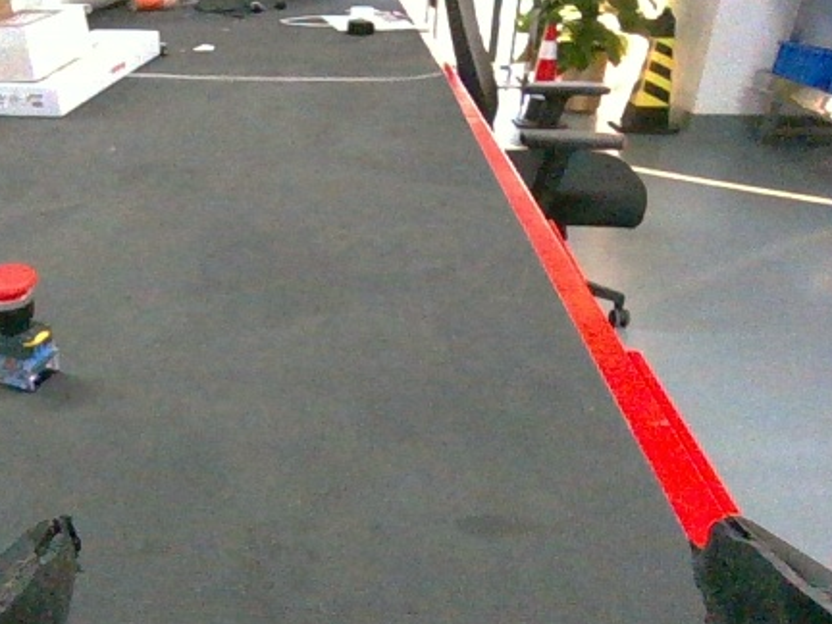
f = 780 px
For the fingertips to be even with the red strip at (x=686, y=474), the arm must advance 29.2 centimeters.
Compared with the fingertips, the red strip at (x=686, y=474) sits off to the side by 21.0 centimeters right.
